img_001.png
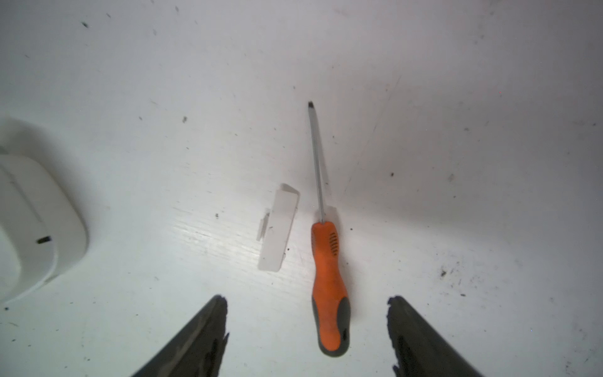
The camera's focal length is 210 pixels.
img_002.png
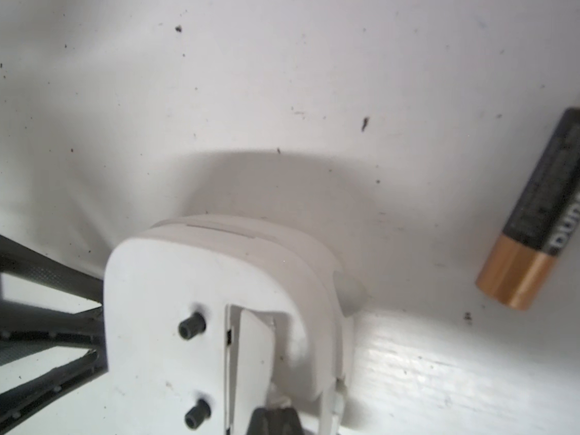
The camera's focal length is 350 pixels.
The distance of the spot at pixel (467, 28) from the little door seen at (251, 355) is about 10.5 cm.
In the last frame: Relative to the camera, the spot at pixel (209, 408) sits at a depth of 11.5 cm.
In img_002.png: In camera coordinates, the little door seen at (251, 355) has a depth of 9.8 cm.
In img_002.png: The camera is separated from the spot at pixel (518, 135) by 10.1 cm.
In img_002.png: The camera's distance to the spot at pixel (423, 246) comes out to 11.4 cm.
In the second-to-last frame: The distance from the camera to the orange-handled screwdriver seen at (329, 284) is 13.6 cm.
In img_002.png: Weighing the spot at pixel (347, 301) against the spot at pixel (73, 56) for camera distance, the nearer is the spot at pixel (347, 301).
